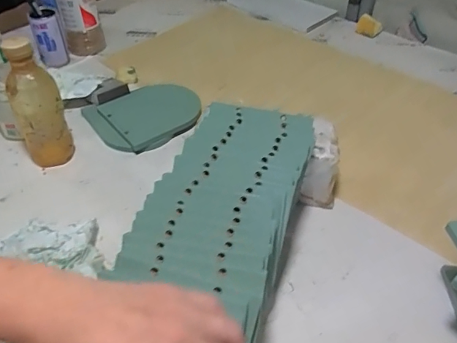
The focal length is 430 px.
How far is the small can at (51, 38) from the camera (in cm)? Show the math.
Edge pixels: (35, 0), (54, 67)
True size ≈ 16.2 cm
Apparent size = √((54 − 35)² + (67 − 0)²) = 70 px
Depth = focal length × true size ÷ apparent size = 430 × 16.2 ÷ 70 = 99.5 cm
